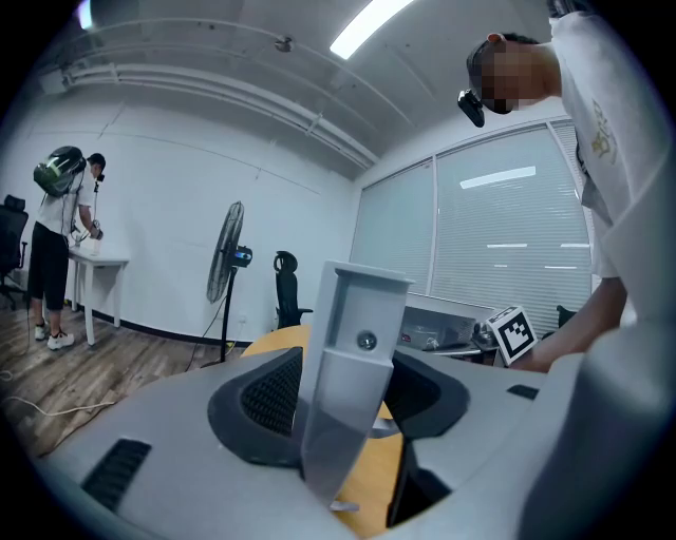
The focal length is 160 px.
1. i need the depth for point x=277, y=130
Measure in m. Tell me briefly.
From where the picture was taken, point x=277, y=130 is about 1.685m away.
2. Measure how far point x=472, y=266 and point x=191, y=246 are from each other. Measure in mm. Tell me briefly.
The distance separating point x=472, y=266 and point x=191, y=246 is roughly 2422mm.
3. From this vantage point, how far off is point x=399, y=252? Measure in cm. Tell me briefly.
Measured from the camera, point x=399, y=252 is 141.1cm away.
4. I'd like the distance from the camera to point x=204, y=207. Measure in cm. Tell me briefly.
Relative to the camera, point x=204, y=207 sits at a depth of 132.3cm.
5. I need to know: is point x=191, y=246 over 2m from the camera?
no
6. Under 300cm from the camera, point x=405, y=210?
yes
